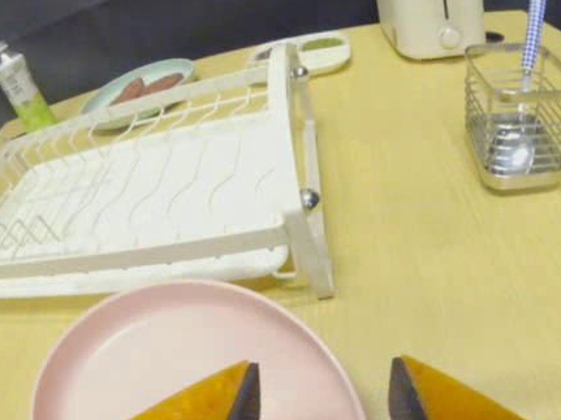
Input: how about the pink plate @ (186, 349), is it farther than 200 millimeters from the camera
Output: yes
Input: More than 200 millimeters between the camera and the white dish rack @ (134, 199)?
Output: yes
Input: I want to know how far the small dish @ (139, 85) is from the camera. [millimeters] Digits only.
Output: 686
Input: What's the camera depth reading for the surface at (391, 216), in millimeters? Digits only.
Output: 322
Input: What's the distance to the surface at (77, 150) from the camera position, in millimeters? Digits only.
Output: 541
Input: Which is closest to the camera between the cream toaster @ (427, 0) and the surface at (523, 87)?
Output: surface at (523, 87)
